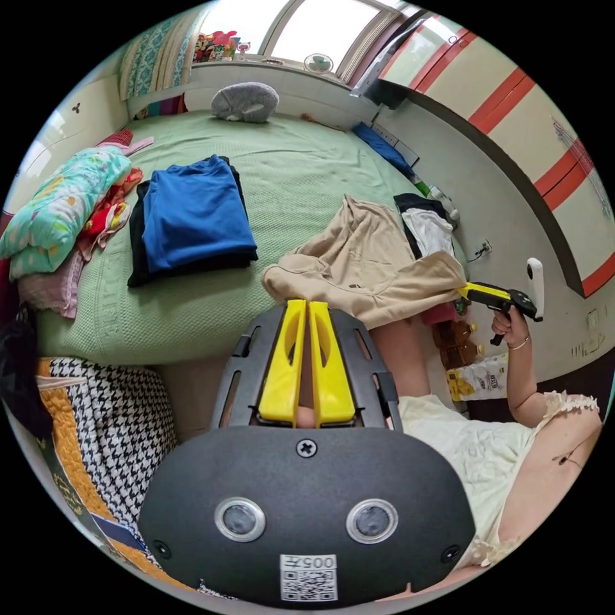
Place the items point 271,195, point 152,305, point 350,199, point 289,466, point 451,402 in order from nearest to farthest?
point 289,466 < point 152,305 < point 271,195 < point 350,199 < point 451,402

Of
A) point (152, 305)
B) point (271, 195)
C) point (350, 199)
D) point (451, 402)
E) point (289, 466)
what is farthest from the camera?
point (451, 402)

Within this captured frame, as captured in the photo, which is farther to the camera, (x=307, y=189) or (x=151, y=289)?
(x=307, y=189)

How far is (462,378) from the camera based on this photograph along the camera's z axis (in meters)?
1.04

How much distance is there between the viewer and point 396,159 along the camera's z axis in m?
1.03

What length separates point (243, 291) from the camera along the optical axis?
0.39 meters

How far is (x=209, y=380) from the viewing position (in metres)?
0.67

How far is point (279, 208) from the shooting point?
48.7cm

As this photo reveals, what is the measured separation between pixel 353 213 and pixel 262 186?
0.33m

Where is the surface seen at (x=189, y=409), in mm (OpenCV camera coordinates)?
(-509, 418, 597)

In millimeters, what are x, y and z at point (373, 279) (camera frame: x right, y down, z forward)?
(187, -92, 493)

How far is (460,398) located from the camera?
104.7 cm

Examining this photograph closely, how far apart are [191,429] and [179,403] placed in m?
0.12

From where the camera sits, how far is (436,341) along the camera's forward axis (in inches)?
49.00

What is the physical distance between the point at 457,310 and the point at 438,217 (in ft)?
2.31

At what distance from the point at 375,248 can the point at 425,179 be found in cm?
126.2

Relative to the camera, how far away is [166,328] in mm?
303

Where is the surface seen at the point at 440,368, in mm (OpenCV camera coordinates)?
(1082, 468, 1199)

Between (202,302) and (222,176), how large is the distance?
12.77 inches

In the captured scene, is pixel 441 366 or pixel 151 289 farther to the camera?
pixel 441 366

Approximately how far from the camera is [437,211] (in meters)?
0.66

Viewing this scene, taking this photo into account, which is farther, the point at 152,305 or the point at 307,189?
the point at 307,189

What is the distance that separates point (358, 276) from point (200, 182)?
49.0cm
